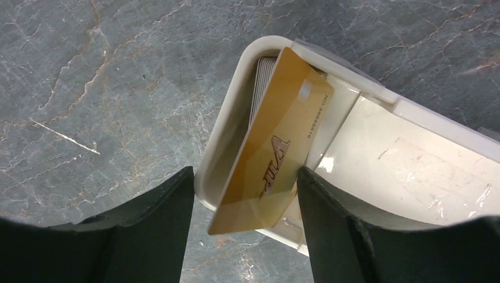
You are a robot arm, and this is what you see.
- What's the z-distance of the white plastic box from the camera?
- 17cm
